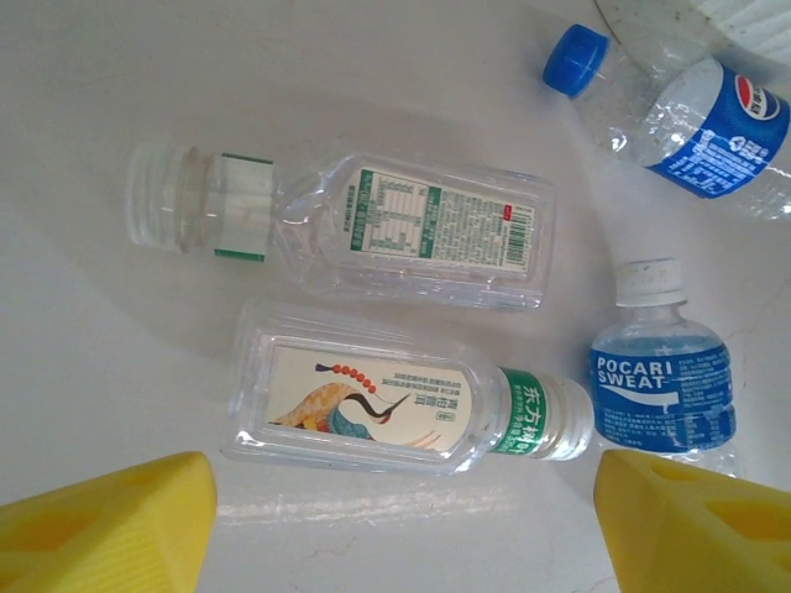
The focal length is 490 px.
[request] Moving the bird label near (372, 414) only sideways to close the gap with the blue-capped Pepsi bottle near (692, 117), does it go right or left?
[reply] Right.
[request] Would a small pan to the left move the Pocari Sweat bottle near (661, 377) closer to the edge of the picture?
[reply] Yes.
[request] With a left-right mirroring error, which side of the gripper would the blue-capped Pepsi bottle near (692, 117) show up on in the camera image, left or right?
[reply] Left.
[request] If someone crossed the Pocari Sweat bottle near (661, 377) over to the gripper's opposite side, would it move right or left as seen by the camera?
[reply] Left.
